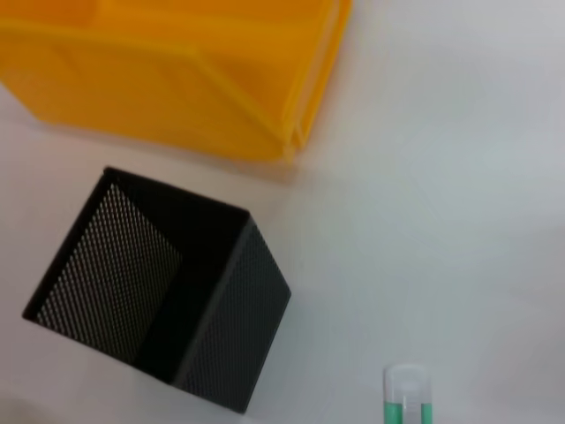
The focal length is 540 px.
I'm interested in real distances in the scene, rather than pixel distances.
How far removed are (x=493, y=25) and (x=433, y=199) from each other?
136mm

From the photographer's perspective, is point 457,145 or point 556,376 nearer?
point 556,376

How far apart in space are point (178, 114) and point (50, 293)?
0.430 ft

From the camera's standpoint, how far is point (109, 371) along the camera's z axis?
308 millimetres

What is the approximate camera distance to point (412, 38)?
1.211 ft

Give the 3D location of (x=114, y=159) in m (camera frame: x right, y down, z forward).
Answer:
(-0.112, -0.038, 0.372)

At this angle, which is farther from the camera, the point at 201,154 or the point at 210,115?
the point at 201,154

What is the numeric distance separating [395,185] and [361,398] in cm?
12.5

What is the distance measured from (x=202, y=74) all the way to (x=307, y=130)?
0.279 feet

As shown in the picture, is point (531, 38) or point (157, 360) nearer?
point (157, 360)

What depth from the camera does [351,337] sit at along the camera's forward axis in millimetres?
292

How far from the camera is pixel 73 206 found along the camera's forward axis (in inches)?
14.22

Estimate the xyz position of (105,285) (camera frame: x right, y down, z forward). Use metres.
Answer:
(-0.081, 0.034, 0.255)

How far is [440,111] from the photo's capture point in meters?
0.341

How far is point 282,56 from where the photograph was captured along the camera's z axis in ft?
1.251

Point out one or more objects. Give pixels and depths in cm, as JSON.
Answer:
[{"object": "pen holder", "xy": [160, 301], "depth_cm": 31.0}]

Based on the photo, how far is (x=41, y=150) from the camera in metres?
0.386

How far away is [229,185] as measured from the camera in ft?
1.136
